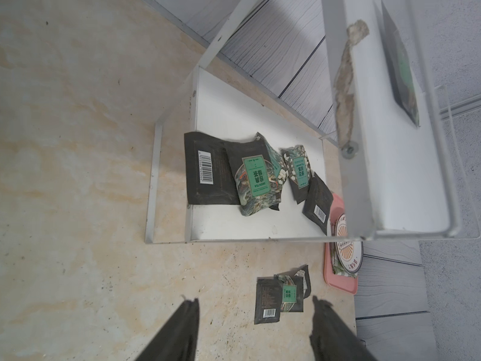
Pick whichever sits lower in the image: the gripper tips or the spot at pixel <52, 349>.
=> The spot at pixel <52, 349> is lower in the image.
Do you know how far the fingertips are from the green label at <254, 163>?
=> 193 millimeters in a straight line.
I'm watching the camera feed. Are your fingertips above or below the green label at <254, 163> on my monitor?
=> In the image, the fingertips are below the green label at <254, 163>.
